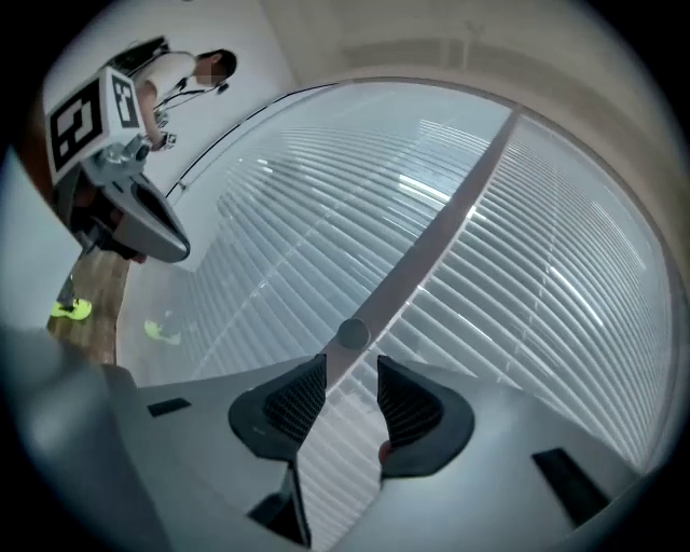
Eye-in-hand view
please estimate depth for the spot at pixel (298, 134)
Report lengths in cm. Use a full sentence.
The spot at pixel (298, 134) has a depth from the camera of 45.7 cm.

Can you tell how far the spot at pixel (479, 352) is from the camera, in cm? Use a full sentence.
From where the picture was taken, the spot at pixel (479, 352) is about 14.0 cm away.

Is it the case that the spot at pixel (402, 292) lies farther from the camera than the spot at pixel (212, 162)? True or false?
False

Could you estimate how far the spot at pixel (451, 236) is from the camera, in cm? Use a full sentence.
The camera is separated from the spot at pixel (451, 236) by 18.8 cm.

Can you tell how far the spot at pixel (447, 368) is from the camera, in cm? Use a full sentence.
The spot at pixel (447, 368) lies at roughly 13.8 cm from the camera.

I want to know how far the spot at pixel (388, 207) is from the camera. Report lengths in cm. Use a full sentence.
By my estimate, the spot at pixel (388, 207) is 24.3 cm from the camera.

